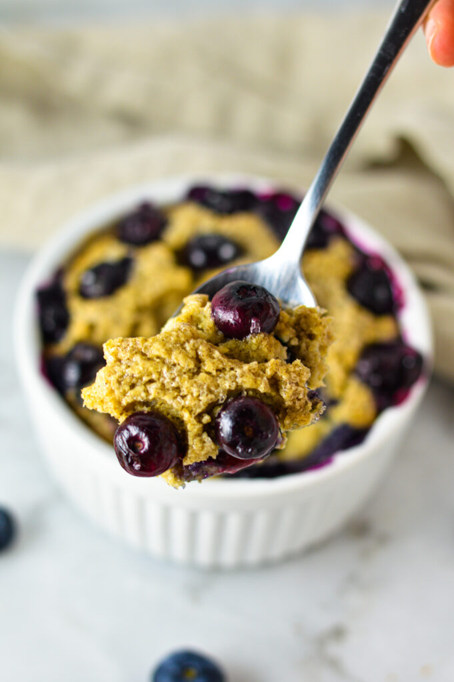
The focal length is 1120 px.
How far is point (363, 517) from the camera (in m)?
0.297
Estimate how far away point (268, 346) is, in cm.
20.5
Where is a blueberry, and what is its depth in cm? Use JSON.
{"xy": [216, 466], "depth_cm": 20.1}
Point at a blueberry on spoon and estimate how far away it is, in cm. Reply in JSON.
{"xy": [245, 310], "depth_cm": 20.0}
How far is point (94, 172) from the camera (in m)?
0.329
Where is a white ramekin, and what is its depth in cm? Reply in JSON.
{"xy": [217, 501], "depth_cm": 24.7}
